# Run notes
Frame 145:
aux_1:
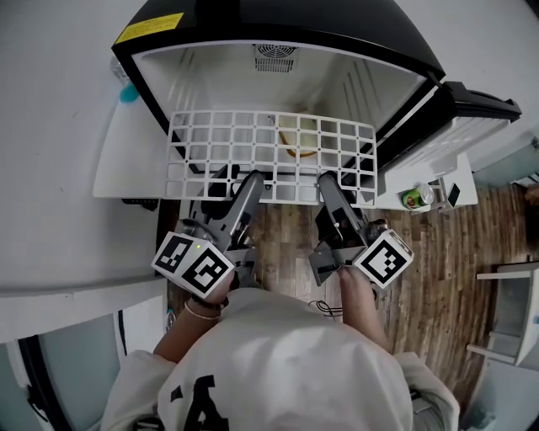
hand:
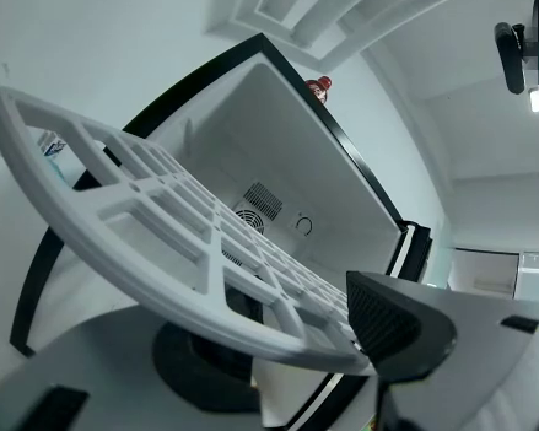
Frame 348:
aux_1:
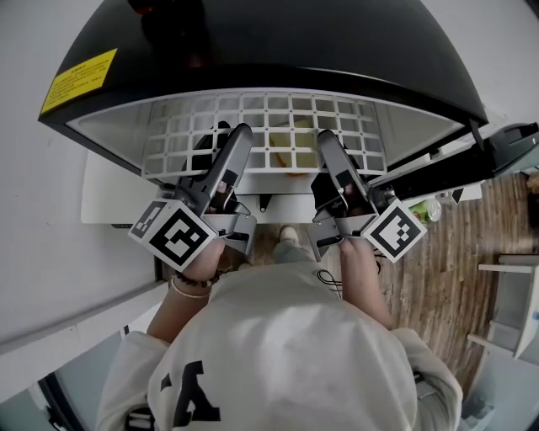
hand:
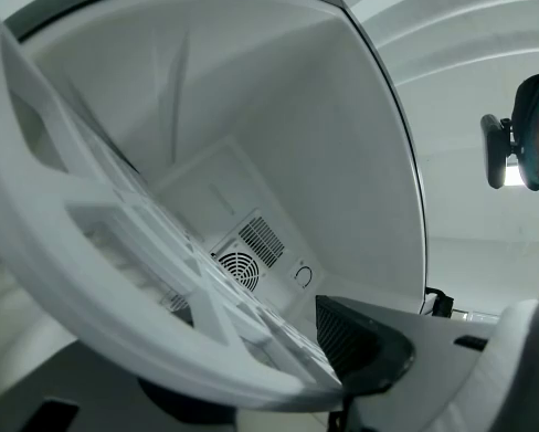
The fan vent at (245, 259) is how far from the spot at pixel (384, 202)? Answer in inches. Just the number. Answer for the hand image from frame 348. 8.0
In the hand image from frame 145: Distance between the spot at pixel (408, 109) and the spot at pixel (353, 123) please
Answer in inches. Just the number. 37.5
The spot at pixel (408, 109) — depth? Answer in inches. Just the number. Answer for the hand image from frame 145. 48.4
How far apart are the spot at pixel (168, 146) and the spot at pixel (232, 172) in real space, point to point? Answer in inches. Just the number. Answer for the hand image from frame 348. 5.0
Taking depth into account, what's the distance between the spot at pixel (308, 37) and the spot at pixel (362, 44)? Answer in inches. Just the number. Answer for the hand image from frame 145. 11.7
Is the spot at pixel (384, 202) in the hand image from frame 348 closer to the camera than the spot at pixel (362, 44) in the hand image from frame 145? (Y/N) Y
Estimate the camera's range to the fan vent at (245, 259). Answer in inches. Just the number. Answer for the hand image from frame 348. 10.0
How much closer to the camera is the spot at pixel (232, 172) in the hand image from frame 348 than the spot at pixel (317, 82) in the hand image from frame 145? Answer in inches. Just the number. 1.9
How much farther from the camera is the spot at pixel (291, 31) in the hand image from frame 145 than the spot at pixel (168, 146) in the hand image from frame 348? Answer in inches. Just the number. 23.3
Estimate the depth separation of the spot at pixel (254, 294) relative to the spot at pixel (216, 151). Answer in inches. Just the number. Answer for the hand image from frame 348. 1.8
